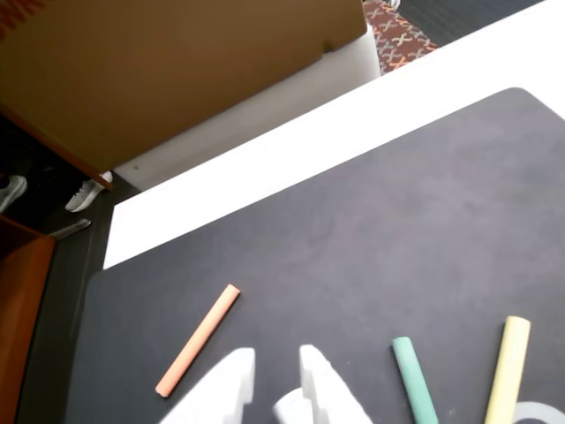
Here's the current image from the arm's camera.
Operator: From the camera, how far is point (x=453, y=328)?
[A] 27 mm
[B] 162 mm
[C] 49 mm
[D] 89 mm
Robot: B
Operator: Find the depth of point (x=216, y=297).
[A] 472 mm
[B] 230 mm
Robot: B
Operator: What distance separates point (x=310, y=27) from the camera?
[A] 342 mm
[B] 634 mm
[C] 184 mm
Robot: A
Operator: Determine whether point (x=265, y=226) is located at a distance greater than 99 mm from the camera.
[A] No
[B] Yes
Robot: B
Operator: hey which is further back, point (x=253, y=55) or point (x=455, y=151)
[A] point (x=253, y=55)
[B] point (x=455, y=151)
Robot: A
